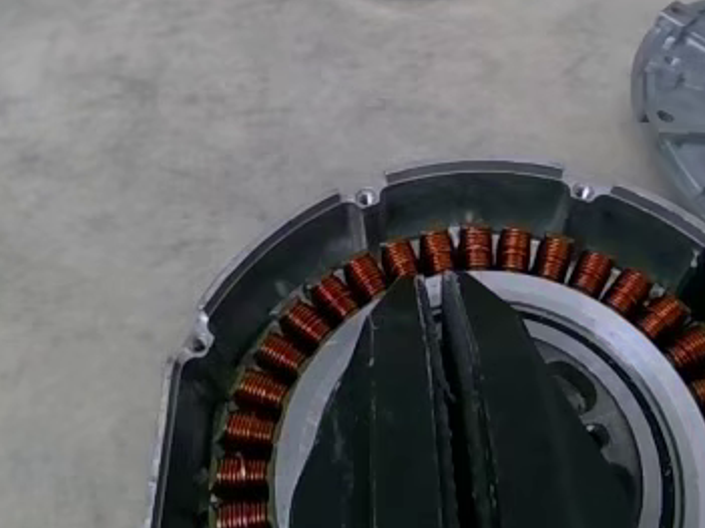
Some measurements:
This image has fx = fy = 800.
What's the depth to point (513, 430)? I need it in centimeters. I'd say 7.1 centimeters.
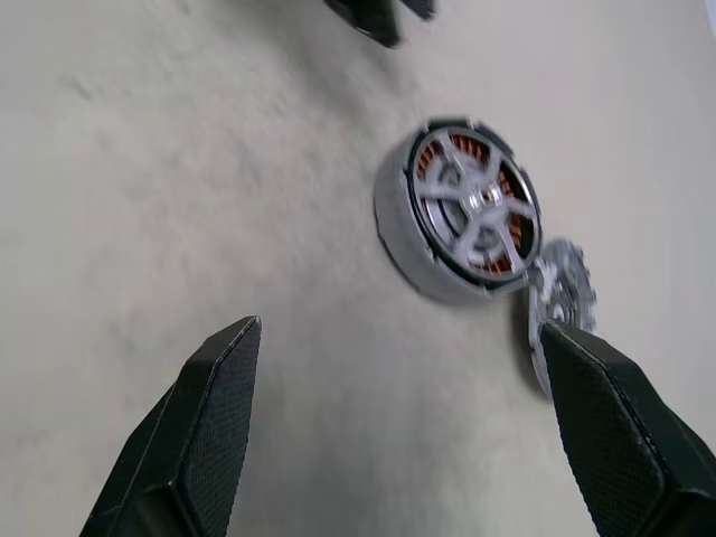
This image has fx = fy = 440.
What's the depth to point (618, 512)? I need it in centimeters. I'd say 7.1 centimeters.
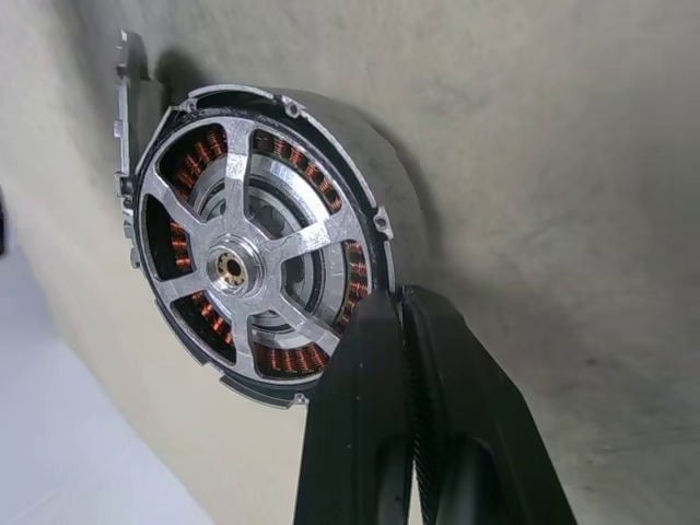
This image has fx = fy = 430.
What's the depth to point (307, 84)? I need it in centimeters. I'd say 12.3 centimeters.
